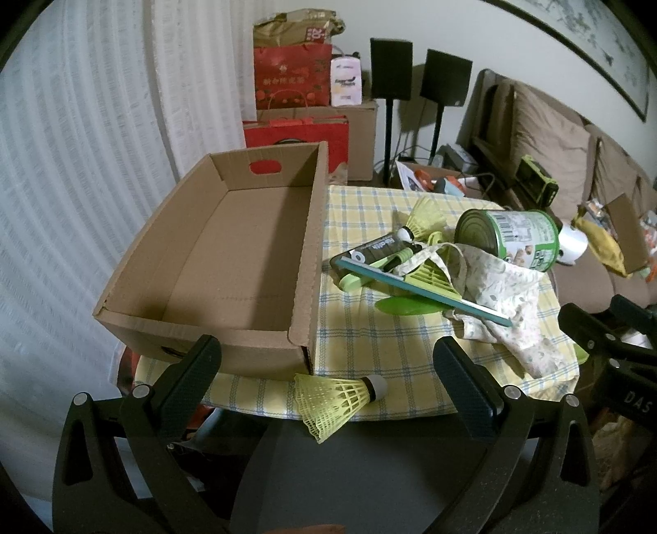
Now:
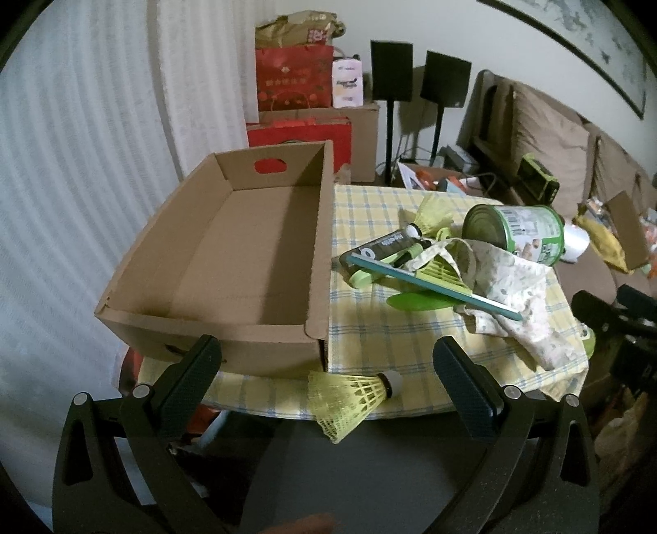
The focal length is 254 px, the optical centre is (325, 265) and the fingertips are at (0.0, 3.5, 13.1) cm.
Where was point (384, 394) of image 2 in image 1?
[367, 397]
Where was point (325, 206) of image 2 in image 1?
[316, 209]
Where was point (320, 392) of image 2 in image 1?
[305, 394]
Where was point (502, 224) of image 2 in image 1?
[494, 230]
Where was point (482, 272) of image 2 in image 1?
[472, 278]
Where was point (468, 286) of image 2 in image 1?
[458, 292]
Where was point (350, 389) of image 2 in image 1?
[334, 392]
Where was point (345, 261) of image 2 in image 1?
[335, 264]
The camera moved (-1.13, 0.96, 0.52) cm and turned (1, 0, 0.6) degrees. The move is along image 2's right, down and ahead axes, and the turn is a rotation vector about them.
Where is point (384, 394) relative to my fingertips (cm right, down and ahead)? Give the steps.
Match in image 1: (367, 397)
Lens distortion: too large to triangulate
Depth by eye ~ 19.1 cm
Right of the camera ~ 5.0 cm
Down from the camera ~ 10.9 cm
From the fingertips = (right, down, depth) - fingertips = (5.0, 10.9, 19.1) - (0.0, 3.5, 13.1) = (5.0, 7.4, 6.0) cm
Would the fingertips close on that exact spot? no
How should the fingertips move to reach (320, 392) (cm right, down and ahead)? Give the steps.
Match in image 1: (305, 394)
Lens distortion: too large to triangulate
Depth by eye ~ 17.8 cm
Right of the camera ~ -0.4 cm
Down from the camera ~ 9.8 cm
From the fingertips = (right, down, depth) - fingertips = (-0.4, 9.8, 17.8) - (0.0, 3.5, 13.1) = (-0.4, 6.3, 4.7) cm
Would the fingertips close on that exact spot? no
